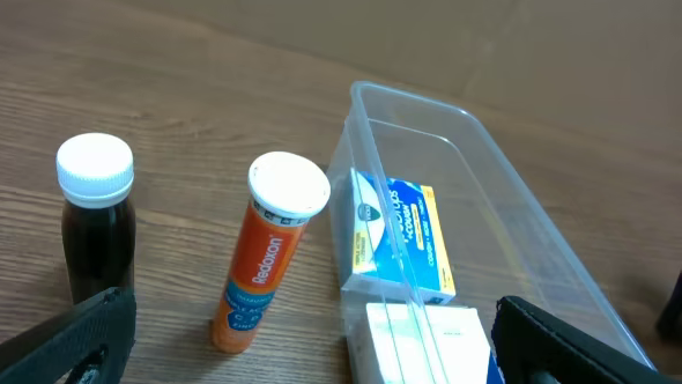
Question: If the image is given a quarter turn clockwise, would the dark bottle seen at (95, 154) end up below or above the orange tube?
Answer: above

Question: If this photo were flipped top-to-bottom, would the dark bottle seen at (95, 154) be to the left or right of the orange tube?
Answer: left

